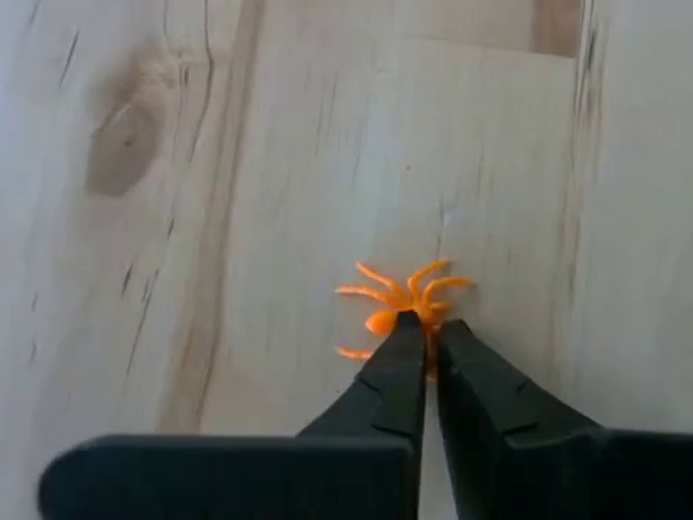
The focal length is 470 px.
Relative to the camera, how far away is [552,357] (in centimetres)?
8.5

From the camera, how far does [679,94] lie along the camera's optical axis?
0.277 feet

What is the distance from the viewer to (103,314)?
0.096 m

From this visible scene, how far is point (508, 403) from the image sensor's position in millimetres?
64

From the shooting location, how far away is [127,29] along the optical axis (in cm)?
9.9

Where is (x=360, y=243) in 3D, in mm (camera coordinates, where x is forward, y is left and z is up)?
(90, -3, 3)

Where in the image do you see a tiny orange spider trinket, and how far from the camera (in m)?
(404, 295), 0.089 m

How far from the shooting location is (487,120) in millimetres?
89

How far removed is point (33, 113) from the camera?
100mm

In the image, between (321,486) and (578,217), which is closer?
(321,486)

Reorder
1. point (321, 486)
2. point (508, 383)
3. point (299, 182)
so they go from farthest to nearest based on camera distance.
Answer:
point (299, 182) > point (508, 383) > point (321, 486)

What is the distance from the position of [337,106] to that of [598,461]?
0.076 meters

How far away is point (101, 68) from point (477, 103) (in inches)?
2.98

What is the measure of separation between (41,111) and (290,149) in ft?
0.170

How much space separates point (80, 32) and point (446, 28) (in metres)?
0.074

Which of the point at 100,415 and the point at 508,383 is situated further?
the point at 100,415

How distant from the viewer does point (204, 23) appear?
0.097m

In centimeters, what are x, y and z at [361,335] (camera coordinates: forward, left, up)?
(8.9, -0.3, -1.4)
